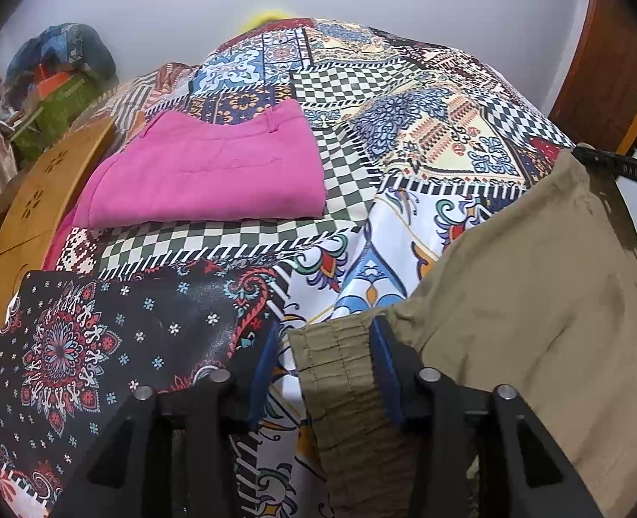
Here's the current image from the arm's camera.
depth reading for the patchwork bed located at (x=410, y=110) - 203 millimeters
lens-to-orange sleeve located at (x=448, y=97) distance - Not visible
